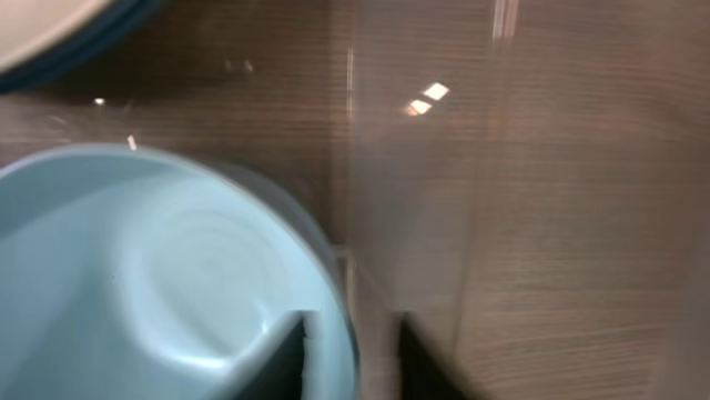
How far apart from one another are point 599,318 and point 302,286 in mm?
182

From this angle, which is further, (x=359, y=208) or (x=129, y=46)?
(x=359, y=208)

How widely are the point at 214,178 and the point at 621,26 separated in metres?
0.20

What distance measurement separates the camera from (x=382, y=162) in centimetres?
16.4

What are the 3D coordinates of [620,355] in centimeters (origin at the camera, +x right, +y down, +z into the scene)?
(17.0, 9.9, 22.9)

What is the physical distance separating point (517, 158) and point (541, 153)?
13 mm

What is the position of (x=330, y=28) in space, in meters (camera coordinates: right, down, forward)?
(-0.011, -0.070, 0.145)

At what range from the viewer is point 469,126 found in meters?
0.17

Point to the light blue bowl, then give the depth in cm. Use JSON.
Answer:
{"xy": [145, 277], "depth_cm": 16.2}

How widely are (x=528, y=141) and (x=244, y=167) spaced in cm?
13.4

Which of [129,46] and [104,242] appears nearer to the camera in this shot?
[129,46]

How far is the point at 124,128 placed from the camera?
14.0cm

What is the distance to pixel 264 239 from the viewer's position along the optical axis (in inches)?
6.32

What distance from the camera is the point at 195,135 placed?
146 millimetres

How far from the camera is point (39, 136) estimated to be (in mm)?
136

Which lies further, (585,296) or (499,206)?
(585,296)

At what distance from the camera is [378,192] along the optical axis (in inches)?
6.61

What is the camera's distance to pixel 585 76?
17.1cm
